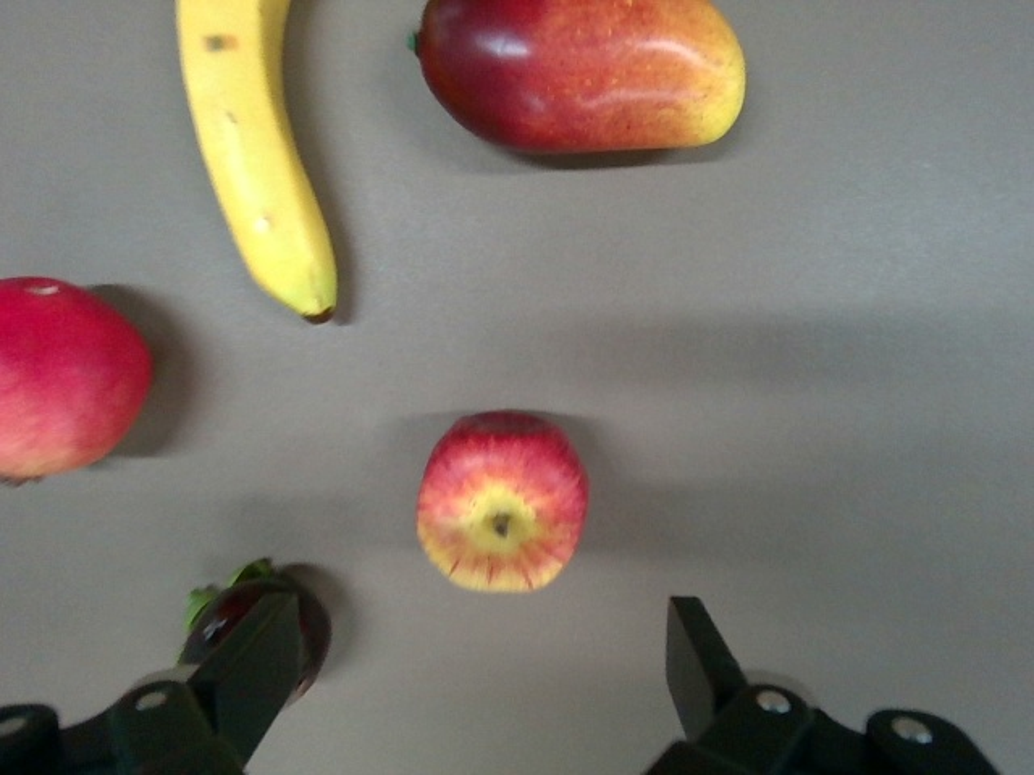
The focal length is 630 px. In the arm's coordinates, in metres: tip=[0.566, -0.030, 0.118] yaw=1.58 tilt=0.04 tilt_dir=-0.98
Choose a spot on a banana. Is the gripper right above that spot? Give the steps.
Banana: pixel (231, 39)
Spot straight below the gripper: (500, 543)
Error right in the picture: about -0.098 m
Error up in the picture: about 0.188 m
Picture right, in the arm's axes = (cos(yaw), sin(yaw)) = (cos(1.58), sin(1.58)) = (-0.009, 1.000)
Picture up, in the arm's axes = (-sin(yaw), cos(yaw)) = (-1.000, -0.009)
Move = error right * picture right + error up * picture up = -0.098 * (-0.009, 1.000) + 0.188 * (-1.000, -0.009) = (-0.187, -0.100) m
Goal = tip + move = (0.566, -0.030) + (-0.187, -0.100) = (0.379, -0.130) m
Length of the move = sqrt((-0.187)^2 + (-0.100)^2) = 0.212 m
Lined up (within 0.02 m)? 0.212 >= 0.02, so no
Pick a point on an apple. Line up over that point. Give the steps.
Apple: pixel (504, 488)
Spot straight below the gripper: (500, 543)
Error right in the picture: about 0.002 m
Error up in the picture: about 0.021 m
Picture right, in the arm's axes = (cos(yaw), sin(yaw)) = (cos(1.58), sin(1.58)) = (-0.009, 1.000)
Picture up, in the arm's axes = (-sin(yaw), cos(yaw)) = (-1.000, -0.009)
Move = error right * picture right + error up * picture up = 0.002 * (-0.009, 1.000) + 0.021 * (-1.000, -0.009) = (-0.021, 0.002) m
Goal = tip + move = (0.566, -0.030) + (-0.021, 0.002) = (0.545, -0.028) m
Length of the move = sqrt((-0.021)^2 + 0.002^2) = 0.021 m
Lined up to begin with (within 0.02 m)? 0.021 >= 0.02, so no
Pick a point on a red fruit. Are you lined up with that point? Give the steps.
Red fruit: pixel (73, 356)
Spot straight below the gripper: (500, 543)
Error right in the picture: about -0.160 m
Error up in the picture: about 0.071 m
Picture right, in the arm's axes = (cos(yaw), sin(yaw)) = (cos(1.58), sin(1.58)) = (-0.009, 1.000)
Picture up, in the arm's axes = (-sin(yaw), cos(yaw)) = (-1.000, -0.009)
Move = error right * picture right + error up * picture up = -0.160 * (-0.009, 1.000) + 0.071 * (-1.000, -0.009) = (-0.070, -0.161) m
Goal = tip + move = (0.566, -0.030) + (-0.070, -0.161) = (0.496, -0.191) m
Length of the move = sqrt((-0.070)^2 + (-0.161)^2) = 0.176 m
Lined up (within 0.02 m)? 0.176 >= 0.02, so no
